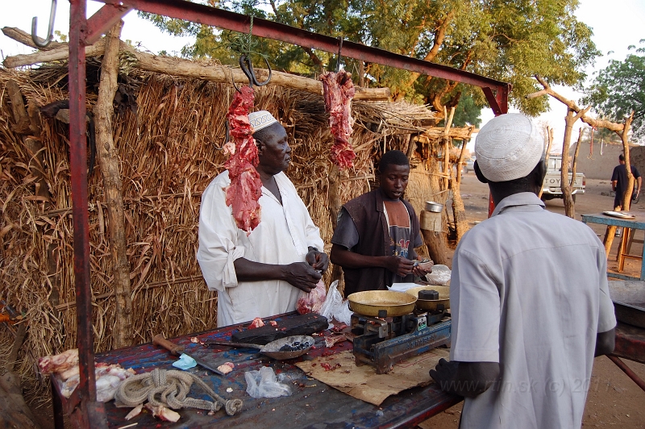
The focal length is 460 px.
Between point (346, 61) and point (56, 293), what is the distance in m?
10.1

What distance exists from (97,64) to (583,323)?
12.8ft

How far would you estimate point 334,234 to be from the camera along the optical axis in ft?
12.5

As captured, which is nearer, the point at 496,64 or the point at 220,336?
the point at 220,336

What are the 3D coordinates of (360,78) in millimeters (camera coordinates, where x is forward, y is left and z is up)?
(7879, -662, 2348)

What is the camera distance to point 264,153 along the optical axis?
125 inches

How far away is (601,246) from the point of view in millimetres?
1792

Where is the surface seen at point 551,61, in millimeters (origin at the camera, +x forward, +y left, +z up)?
(14844, -7442, 4974)

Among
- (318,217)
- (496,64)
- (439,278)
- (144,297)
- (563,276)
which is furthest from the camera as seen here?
(496,64)

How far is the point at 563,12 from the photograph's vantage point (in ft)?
49.3

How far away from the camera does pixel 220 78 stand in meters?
4.37

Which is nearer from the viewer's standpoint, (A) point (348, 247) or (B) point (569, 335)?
(B) point (569, 335)

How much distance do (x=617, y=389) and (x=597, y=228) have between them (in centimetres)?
1127

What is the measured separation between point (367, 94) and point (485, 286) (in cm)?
419

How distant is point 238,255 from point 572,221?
6.31 feet

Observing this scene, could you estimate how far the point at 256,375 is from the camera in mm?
2061

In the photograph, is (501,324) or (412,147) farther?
(412,147)

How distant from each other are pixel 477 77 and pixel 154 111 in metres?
3.01

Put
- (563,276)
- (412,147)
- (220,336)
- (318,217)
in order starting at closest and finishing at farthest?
1. (563,276)
2. (220,336)
3. (318,217)
4. (412,147)

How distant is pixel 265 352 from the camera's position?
89.4 inches

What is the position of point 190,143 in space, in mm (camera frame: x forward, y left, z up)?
(4719, 1364, 730)

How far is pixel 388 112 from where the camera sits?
243 inches

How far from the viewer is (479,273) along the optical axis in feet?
5.31
